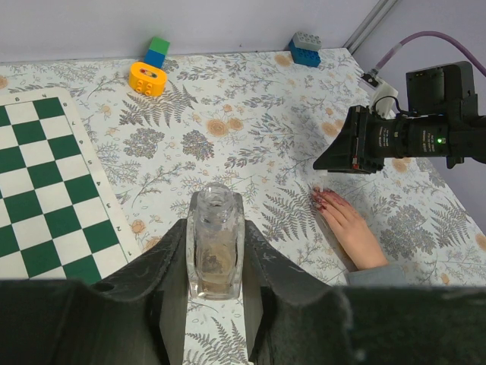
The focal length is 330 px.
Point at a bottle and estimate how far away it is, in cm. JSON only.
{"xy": [215, 216], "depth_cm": 11.3}
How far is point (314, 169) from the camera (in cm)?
62.4
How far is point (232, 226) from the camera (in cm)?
11.4
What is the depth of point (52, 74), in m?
0.53
